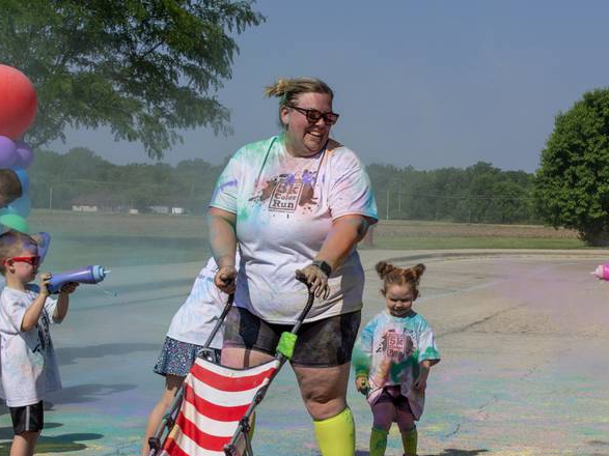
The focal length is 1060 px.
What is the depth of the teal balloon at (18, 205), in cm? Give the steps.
Edges: (3, 212), (30, 211)
Real size: about 17.4 cm
Apparent size = sqrt((30 - 3)^2 + (212 - 211)^2) = 27 px
Distance from the camera = focal length * real size / apparent size = 1060 * 17.4 / 27 = 683.1 cm
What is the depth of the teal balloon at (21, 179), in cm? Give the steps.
Edges: (18, 167), (26, 194)
Real size: about 18.1 cm
Apparent size = sqrt((26 - 18)^2 + (194 - 167)^2) = 28 px
Distance from the camera = focal length * real size / apparent size = 1060 * 18.1 / 28 = 685.2 cm
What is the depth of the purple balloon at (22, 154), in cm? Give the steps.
Edges: (23, 141), (23, 168)
Real size: about 17.3 cm
Apparent size = 168 - 141 = 27 px
Distance from the camera = focal length * real size / apparent size = 1060 * 17.3 / 27 = 679.2 cm
